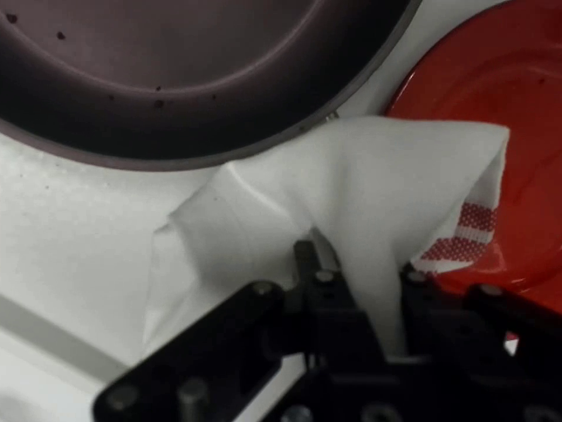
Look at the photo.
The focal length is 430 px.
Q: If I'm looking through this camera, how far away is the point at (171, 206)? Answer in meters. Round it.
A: Somewhere near 0.29 m.
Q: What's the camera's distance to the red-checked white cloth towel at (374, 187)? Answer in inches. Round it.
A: Approximately 6 in.
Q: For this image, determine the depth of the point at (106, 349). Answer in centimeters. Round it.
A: 31 cm or so.
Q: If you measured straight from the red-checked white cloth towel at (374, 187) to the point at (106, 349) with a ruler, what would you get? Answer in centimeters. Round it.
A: ~25 cm
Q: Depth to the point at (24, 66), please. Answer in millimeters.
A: Estimated at 248 mm.
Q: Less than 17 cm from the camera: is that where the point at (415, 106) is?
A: No.
